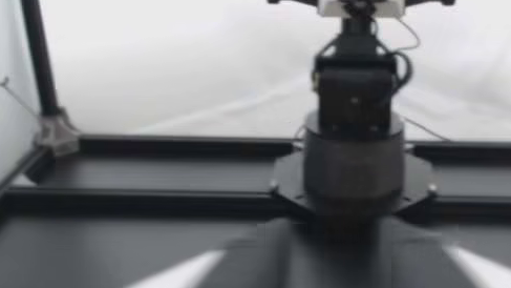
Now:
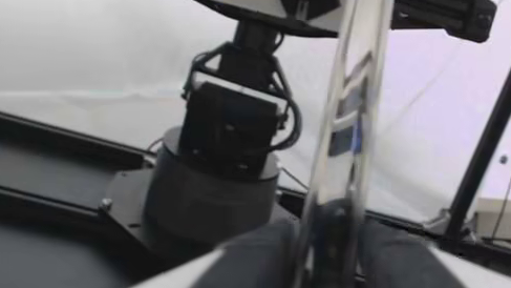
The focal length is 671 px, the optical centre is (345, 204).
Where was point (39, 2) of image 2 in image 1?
[183, 41]
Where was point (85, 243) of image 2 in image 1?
[266, 219]
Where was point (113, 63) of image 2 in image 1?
[250, 73]
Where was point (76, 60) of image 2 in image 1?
[221, 79]
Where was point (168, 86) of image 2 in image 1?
[298, 81]
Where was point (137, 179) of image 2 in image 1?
[292, 161]
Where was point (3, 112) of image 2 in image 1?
[179, 136]
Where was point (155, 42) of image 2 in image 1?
[279, 46]
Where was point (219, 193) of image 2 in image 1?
[359, 155]
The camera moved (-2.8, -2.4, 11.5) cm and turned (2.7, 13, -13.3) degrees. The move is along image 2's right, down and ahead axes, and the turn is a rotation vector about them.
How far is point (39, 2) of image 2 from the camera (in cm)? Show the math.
Same point in image 1: (183, 41)
Lens distortion: small
With the camera's turn undone = (183, 41) rotated by (-2.7, -13, 13.3) degrees = (57, 9)
Parallax in x = 57 - 39 = 18 px
Pixels from centre = 57 - 345 = -288 px
Depth = (focal length * move right - pixels from centre * move ahead) / parallax = (671 * (-2.8) - (-288) * 11.5) / 18 = (-1878.8 - (-3312)) / 18 = 1433.2 / 18 = 79.6 cm
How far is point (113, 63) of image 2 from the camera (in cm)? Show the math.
Same point in image 1: (250, 73)
Lens distortion: small
With the camera's turn undone = (250, 73) rotated by (-2.7, -13, 13.3) degrees = (121, 62)
Parallax in x = 121 - 113 = 8 px, too small to triangulate
Depth ≈ 85.4 cm
